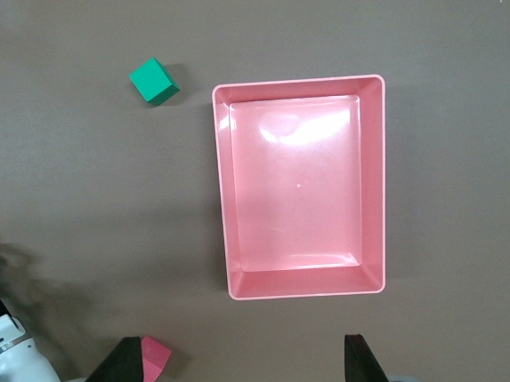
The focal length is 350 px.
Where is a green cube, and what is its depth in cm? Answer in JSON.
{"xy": [152, 80], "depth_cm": 52.8}
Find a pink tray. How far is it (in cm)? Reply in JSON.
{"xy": [301, 142], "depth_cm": 58.5}
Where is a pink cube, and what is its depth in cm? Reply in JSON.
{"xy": [156, 354], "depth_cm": 63.1}
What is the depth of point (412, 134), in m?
0.58
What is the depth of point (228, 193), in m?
0.55
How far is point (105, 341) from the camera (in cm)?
66.3
